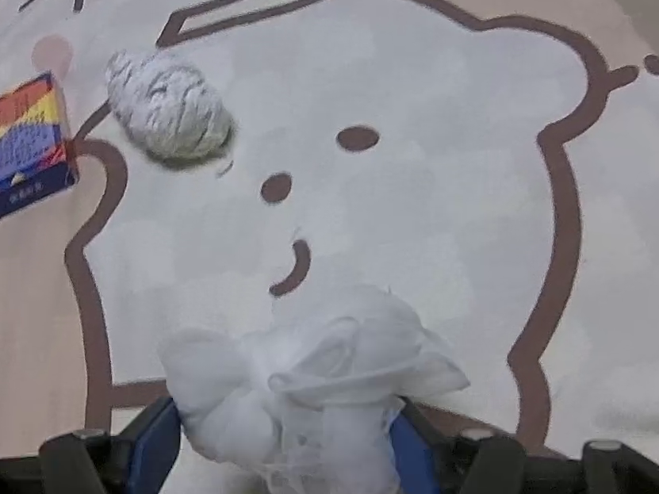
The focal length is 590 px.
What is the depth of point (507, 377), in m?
0.205
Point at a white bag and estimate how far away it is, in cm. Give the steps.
Location: (298, 401)
Edges: (247, 468), (365, 287)
Apparent size = sqrt((365 - 247)^2 + (468 - 287)^2) = 216 px
Real size: about 5.1 cm
Distance from the camera = focal length * real size / apparent size = 590 * 5.1 / 216 = 13.9 cm
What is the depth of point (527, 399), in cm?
19.9
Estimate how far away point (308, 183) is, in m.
0.265
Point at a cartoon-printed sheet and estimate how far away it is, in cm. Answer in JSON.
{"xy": [461, 133], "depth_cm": 26.0}
